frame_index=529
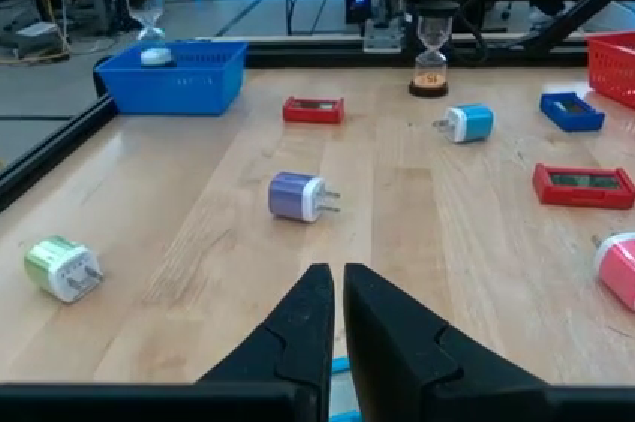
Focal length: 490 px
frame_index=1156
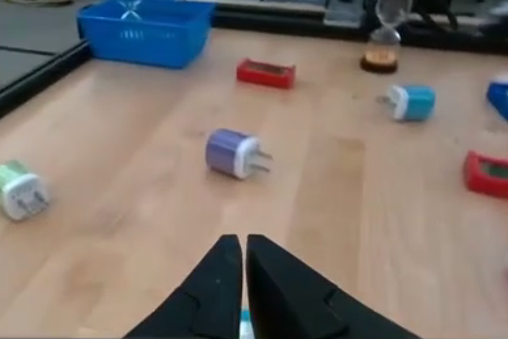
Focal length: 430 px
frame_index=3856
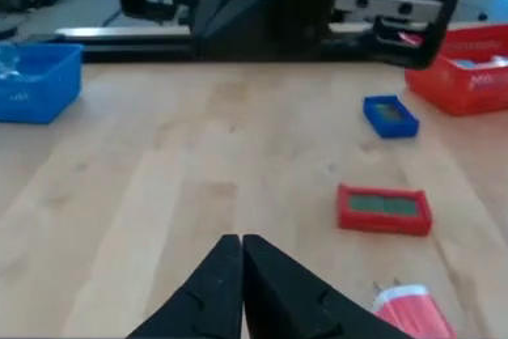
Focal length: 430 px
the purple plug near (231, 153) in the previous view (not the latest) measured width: 1.4 inches.
